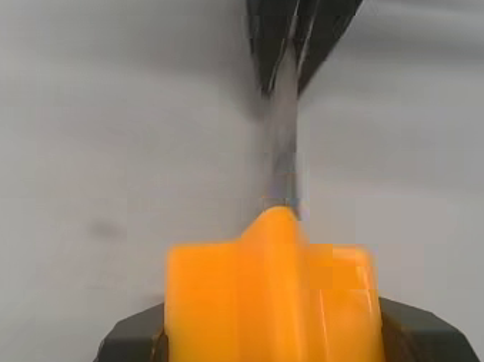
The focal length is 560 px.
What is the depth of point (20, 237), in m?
0.110
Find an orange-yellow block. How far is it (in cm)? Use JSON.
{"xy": [276, 338], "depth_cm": 7.4}
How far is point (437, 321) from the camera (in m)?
0.082
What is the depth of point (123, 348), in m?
0.075
